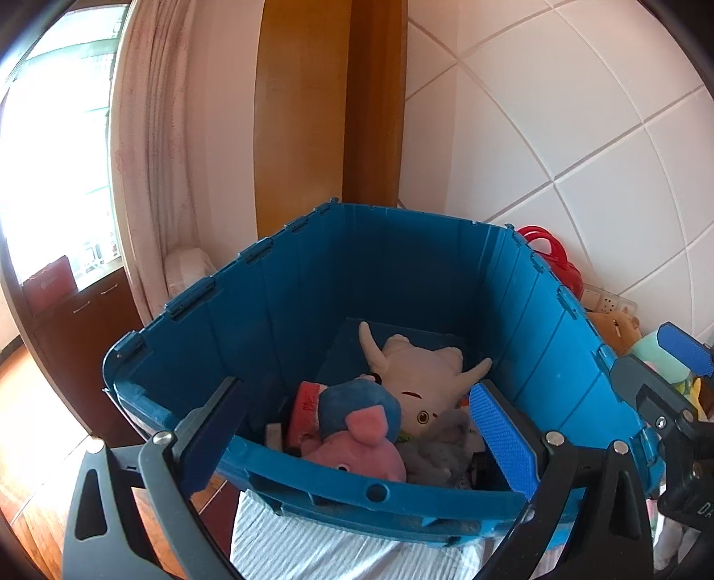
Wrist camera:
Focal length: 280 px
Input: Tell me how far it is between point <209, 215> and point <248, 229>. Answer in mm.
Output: 257mm
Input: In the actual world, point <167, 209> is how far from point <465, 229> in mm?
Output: 1195mm
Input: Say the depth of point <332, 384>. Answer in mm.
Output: 519mm
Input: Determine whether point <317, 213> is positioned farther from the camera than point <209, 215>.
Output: No
